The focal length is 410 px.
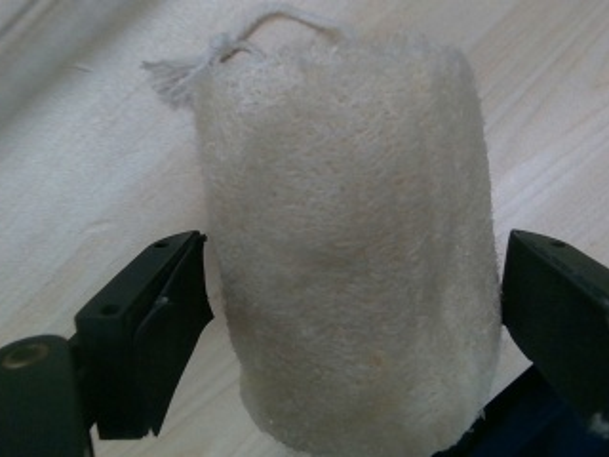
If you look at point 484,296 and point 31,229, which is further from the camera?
point 31,229

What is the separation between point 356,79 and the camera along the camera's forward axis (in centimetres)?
6.1

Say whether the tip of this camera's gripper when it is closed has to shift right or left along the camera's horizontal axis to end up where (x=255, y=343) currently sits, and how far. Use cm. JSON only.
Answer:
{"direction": "left", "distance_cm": 2.1}

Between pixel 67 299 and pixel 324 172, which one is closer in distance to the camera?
pixel 324 172

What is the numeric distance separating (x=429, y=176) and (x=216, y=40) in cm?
7.9

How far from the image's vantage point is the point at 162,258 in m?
0.084

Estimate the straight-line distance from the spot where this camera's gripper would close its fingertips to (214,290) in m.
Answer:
0.040

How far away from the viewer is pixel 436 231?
0.068 metres

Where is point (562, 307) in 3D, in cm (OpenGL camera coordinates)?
(4.8, -1.5, -7.5)

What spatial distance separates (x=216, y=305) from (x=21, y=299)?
0.058m

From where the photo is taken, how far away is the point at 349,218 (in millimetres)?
64

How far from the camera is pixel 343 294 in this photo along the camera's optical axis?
6.8cm

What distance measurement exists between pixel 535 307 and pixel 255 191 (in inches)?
2.43

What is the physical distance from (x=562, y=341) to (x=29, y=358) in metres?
0.091

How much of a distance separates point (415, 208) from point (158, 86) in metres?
0.084

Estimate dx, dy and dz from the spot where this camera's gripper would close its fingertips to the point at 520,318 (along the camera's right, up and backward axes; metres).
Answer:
(0.035, -0.012, 0.025)

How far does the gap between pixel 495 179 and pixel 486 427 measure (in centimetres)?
16.7

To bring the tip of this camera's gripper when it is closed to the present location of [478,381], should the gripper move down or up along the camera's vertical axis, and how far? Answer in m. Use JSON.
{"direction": "down", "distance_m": 0.021}

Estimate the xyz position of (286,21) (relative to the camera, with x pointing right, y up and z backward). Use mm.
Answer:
(-5, 58, -116)

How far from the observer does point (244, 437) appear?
149mm

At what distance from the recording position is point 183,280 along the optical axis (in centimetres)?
8.6

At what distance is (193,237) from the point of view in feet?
0.316

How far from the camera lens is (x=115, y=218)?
0.402 feet

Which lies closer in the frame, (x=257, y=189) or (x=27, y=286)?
(x=257, y=189)

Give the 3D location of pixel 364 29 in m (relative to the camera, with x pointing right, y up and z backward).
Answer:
(0.017, 0.058, -0.119)
